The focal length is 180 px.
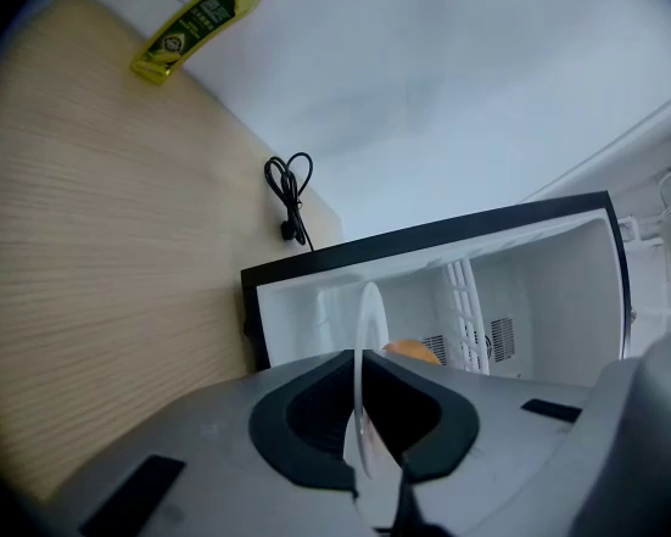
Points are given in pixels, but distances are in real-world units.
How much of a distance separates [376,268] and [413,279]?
0.204 meters

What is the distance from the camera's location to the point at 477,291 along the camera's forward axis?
0.278m

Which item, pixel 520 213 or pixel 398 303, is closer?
pixel 520 213

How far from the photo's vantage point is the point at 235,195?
21.5 cm

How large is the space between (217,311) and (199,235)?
75 mm

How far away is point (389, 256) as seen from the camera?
0.141m

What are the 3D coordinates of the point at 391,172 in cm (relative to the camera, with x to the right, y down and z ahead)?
(16.7, -29.5, 50.2)

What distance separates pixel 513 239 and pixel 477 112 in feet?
1.230

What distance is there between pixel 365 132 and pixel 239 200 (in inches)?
11.64

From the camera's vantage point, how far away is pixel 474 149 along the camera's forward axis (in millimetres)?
389

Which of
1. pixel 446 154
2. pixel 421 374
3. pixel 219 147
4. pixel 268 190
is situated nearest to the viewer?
pixel 421 374

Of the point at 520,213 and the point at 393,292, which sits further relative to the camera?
the point at 393,292

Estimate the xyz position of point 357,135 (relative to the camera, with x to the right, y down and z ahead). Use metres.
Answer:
(0.042, -0.285, 0.338)

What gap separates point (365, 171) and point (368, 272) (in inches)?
17.33

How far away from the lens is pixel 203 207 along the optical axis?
16.6cm

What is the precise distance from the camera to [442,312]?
30.1 cm

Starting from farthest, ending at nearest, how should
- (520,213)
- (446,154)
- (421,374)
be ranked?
1. (446,154)
2. (520,213)
3. (421,374)

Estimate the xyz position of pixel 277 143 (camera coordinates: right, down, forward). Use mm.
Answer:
(-123, -253, 323)

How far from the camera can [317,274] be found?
15.7 cm

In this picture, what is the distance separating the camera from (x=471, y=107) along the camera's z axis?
0.245m

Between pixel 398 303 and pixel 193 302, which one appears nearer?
pixel 193 302

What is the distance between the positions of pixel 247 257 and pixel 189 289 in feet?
0.295

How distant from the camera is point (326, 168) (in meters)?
0.446
